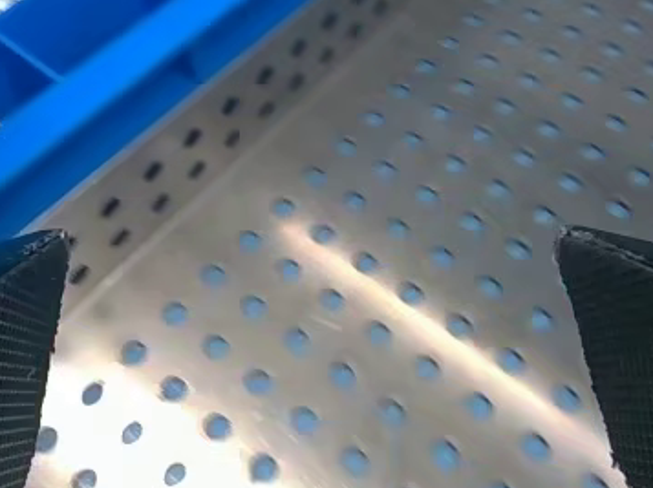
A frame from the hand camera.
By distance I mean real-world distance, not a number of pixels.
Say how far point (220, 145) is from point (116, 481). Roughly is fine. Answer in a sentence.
Going straight from point (220, 145) to point (116, 481) covers 10cm.

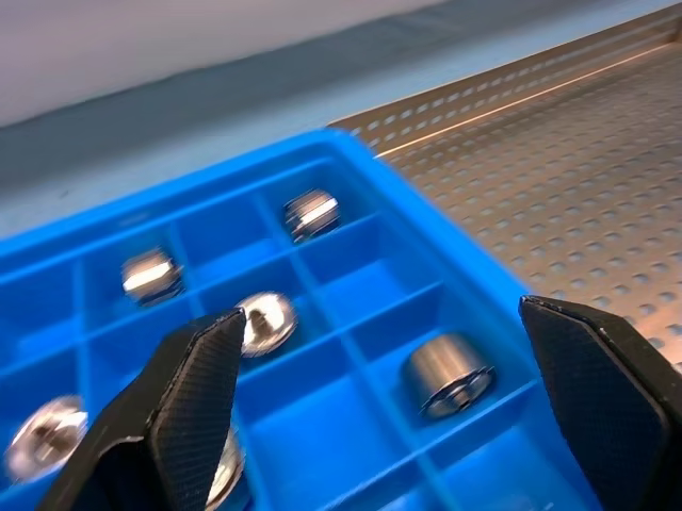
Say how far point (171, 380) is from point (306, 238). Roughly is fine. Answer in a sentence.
Going straight from point (171, 380) to point (306, 238) covers 17cm.

